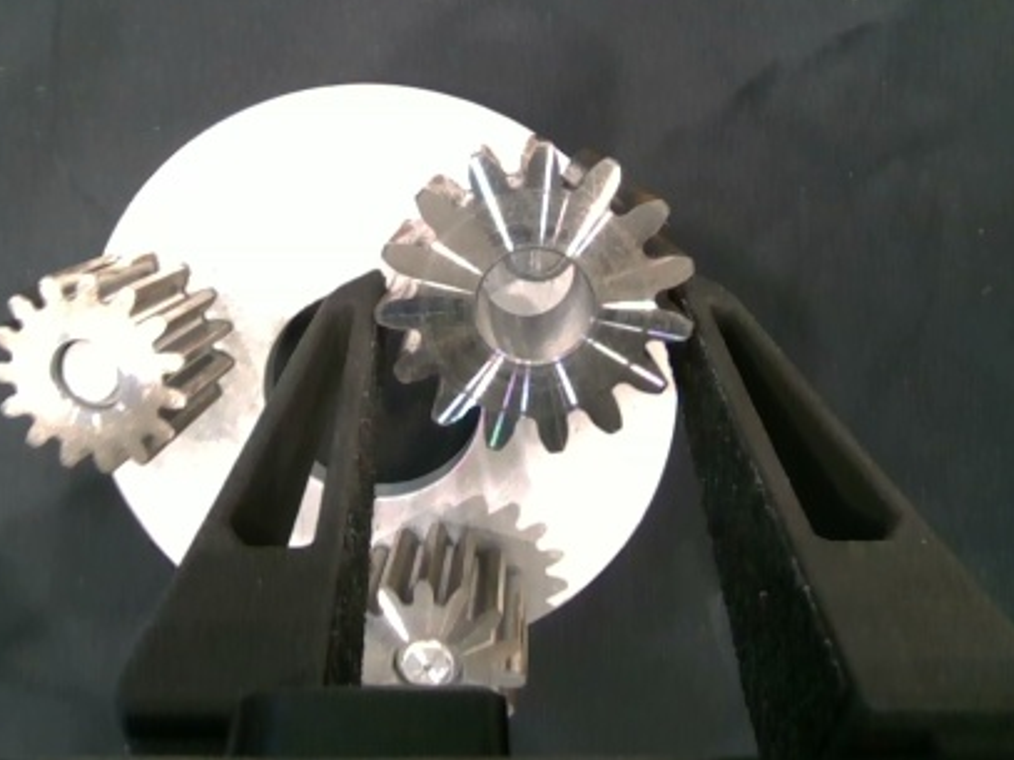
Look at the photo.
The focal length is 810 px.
<question>Would getting the star-toothed gear near x=529, y=282 to the smaller gear near x=115, y=370 involve moving it closer to the camera or farther from the camera?
a. farther b. closer</question>
<answer>a. farther</answer>
<question>Down or up in the picture: which way must the smaller gear near x=115, y=370 go to end up at the disc?
a. down b. up</question>
<answer>b. up</answer>
<question>Fingers open to 3.9 in. Is the smaller gear near x=115, y=370 narrow enough for them?
a. Yes b. No</question>
<answer>a. Yes</answer>
